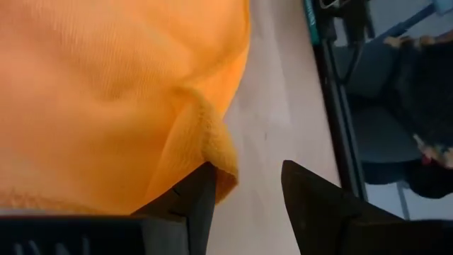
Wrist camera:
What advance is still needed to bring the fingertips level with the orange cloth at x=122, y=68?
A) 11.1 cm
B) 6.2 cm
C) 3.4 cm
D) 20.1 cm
C) 3.4 cm

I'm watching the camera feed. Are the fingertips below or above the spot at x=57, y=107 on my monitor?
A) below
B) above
A) below

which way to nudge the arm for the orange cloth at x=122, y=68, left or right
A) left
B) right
A) left

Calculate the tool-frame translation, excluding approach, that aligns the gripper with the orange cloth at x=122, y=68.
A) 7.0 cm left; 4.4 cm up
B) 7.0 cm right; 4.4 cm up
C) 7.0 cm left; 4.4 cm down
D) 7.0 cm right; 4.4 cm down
A) 7.0 cm left; 4.4 cm up

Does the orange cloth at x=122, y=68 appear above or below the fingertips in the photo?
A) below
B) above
B) above

